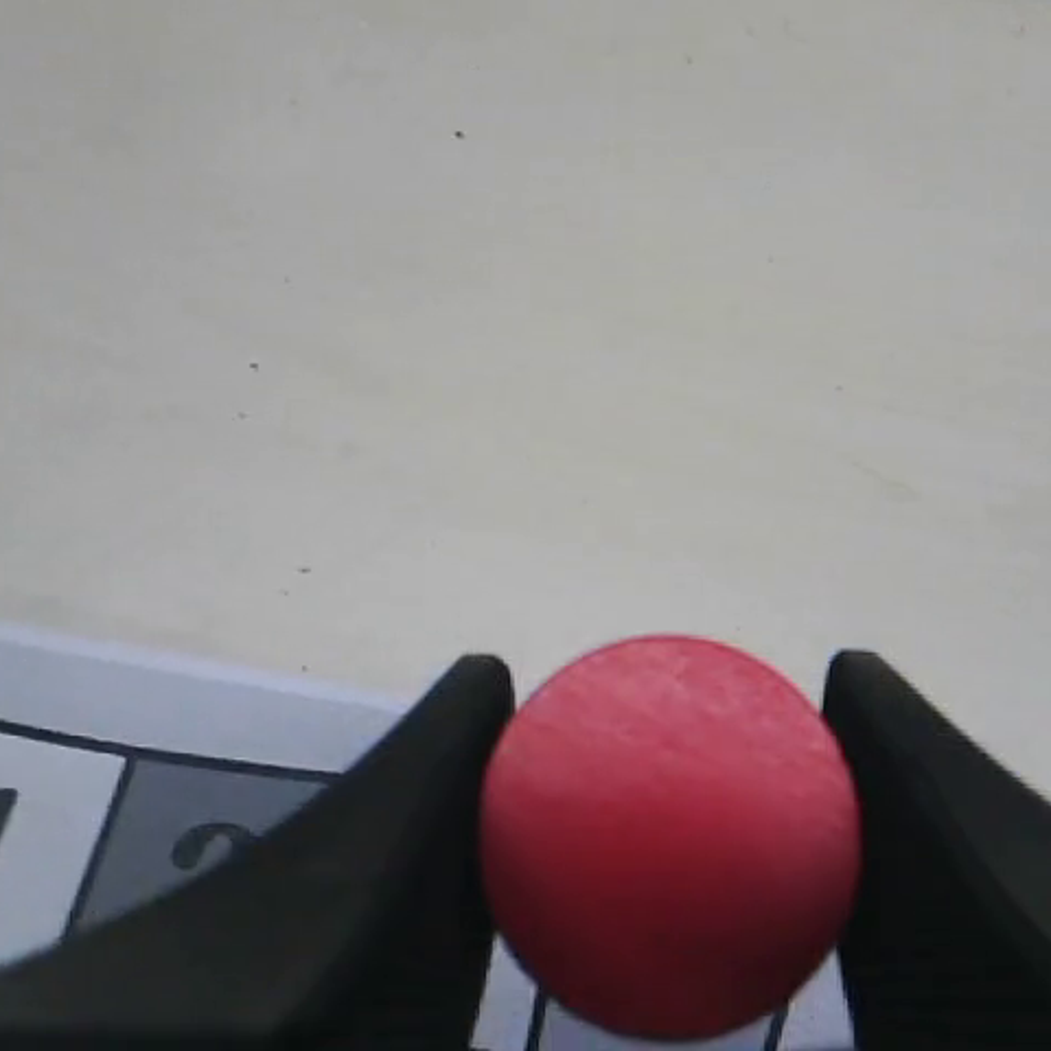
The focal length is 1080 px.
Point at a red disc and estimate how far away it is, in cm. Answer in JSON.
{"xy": [671, 811], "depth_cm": 9.4}
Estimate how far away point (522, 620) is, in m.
0.233
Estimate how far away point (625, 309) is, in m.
0.267
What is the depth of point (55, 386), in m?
0.254
